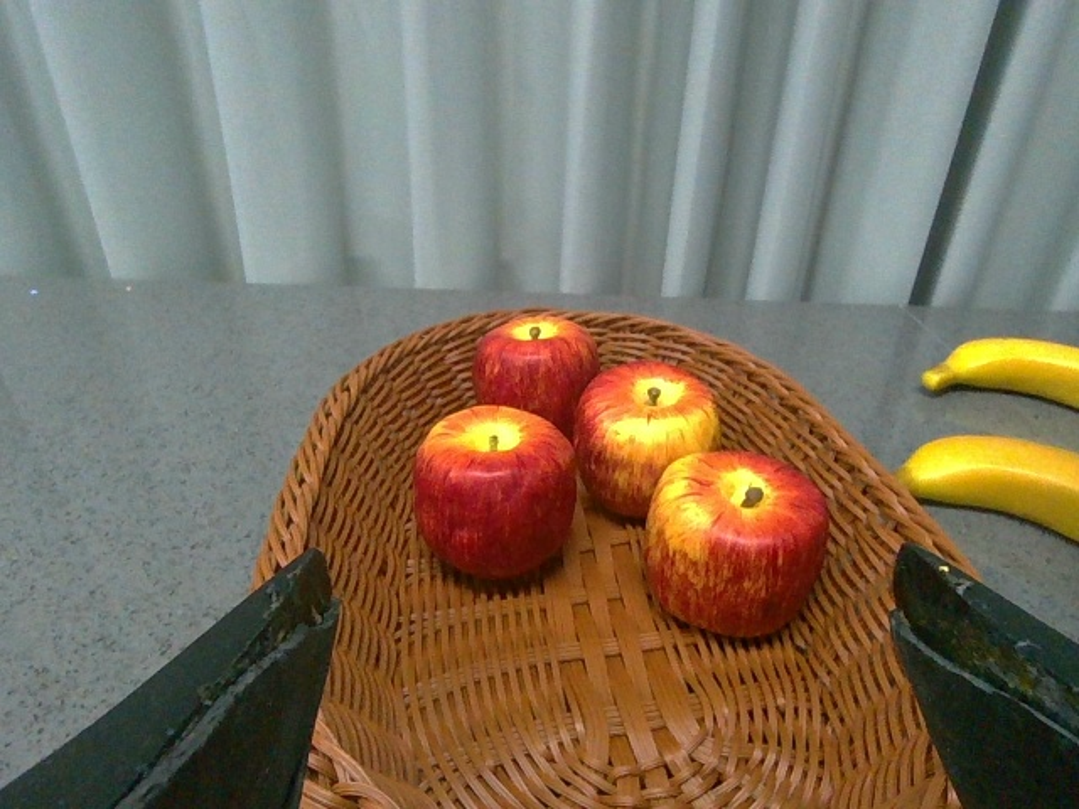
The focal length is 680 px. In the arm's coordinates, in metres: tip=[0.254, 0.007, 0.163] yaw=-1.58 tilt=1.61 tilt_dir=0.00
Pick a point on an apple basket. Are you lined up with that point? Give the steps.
Apple basket: pixel (336, 440)
Where the gripper would land if lowered vertically: below the image
Gap right in the image ≈ -0.098 m
Gap up in the image ≈ 0.183 m
Image right, in the arm's axes = (cos(yaw), sin(yaw)) = (cos(-1.58), sin(-1.58)) = (-0.009, -1.000)
Image up, in the arm's axes = (-sin(yaw), cos(yaw)) = (1.000, -0.009)
Move = gap right × image right + gap up × image up = -0.098 × (-0.009, -1.000) + 0.183 × (1.000, -0.009) = (0.184, 0.096) m
Goal = tip + move = (0.254, 0.007) + (0.184, 0.096) = (0.438, 0.103) m
Distance to move = √(0.184² + 0.096²) = 0.208 m
Lined up (within 0.02 m)? 0.208 ≥ 0.02, so no
